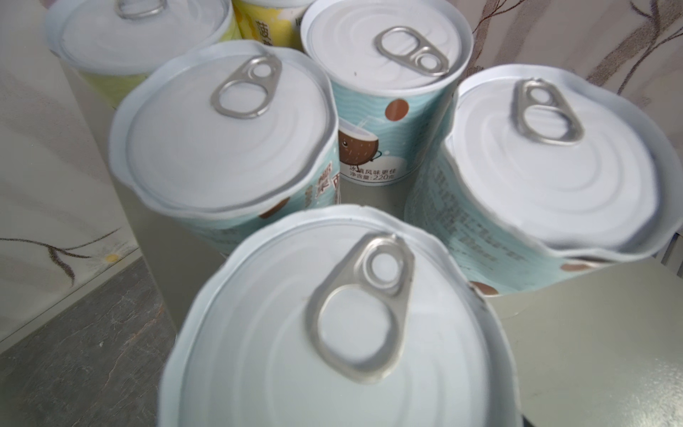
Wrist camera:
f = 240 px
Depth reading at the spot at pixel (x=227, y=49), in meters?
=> About 0.10 m.
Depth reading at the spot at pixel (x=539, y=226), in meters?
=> That's 0.07 m.
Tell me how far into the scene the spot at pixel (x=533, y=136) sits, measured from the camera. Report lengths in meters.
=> Somewhere near 0.08 m.
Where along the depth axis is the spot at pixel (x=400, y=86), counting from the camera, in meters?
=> That's 0.09 m.
